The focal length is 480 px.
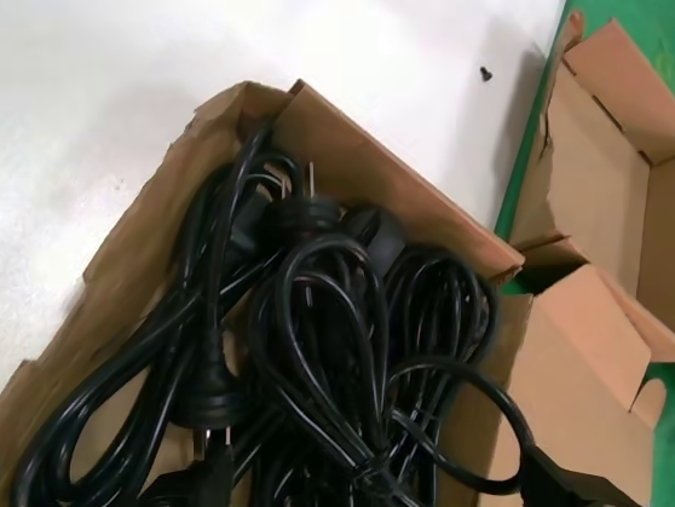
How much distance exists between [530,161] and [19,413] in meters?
0.356

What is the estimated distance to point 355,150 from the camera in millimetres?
252

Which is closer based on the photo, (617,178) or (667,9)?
(617,178)

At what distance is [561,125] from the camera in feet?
1.433

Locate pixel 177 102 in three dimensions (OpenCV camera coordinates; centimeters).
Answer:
(-8.7, -8.2, 26.0)

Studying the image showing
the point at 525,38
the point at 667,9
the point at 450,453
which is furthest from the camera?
the point at 667,9

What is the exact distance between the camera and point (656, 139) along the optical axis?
49.1 cm

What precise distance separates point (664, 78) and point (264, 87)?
1.939 feet

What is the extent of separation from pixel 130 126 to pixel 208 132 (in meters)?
0.050

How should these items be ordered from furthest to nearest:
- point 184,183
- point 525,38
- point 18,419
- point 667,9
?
point 667,9, point 525,38, point 184,183, point 18,419

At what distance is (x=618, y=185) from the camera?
472mm

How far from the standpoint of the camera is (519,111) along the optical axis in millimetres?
420

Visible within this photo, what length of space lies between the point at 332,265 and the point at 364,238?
43 millimetres

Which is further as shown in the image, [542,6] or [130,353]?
[542,6]

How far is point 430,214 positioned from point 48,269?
19.6 centimetres

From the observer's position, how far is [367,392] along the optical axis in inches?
7.46

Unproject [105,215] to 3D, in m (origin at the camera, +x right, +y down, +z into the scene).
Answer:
(-0.111, -0.018, 0.228)

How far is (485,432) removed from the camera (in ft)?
0.859

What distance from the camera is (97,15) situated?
0.819 feet

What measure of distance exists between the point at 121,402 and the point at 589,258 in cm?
29.7

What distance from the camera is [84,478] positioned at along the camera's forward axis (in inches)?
7.21

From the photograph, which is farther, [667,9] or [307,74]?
[667,9]

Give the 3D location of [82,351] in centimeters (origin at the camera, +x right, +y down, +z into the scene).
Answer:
(-10.1, 3.9, 18.7)
